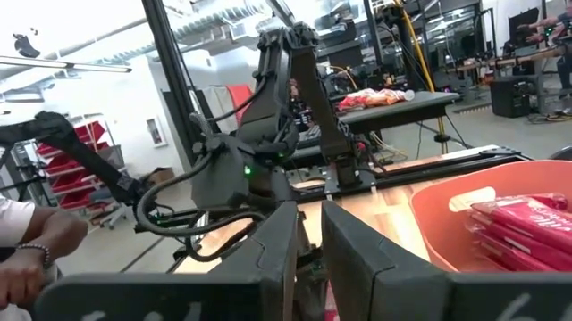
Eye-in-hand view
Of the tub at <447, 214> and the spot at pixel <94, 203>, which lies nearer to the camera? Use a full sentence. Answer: Of the tub at <447, 214> and the spot at pixel <94, 203>, the shallower in depth is the tub at <447, 214>.
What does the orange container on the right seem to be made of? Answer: Smooth plastic
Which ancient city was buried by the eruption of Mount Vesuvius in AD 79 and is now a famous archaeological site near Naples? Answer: The city was Pompeii.
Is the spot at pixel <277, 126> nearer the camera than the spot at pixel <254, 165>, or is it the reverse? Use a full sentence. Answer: Measured from the camera, the closer of the spot at pixel <277, 126> and the spot at pixel <254, 165> is the spot at pixel <254, 165>.
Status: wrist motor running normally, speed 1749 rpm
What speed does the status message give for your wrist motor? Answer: 1749 rpm
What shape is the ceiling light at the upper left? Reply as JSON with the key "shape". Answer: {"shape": "long, thin bar"}
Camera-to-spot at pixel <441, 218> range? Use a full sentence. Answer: Measured from the camera, the spot at pixel <441, 218> is 343 millimeters away.
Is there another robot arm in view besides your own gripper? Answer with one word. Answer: Yes
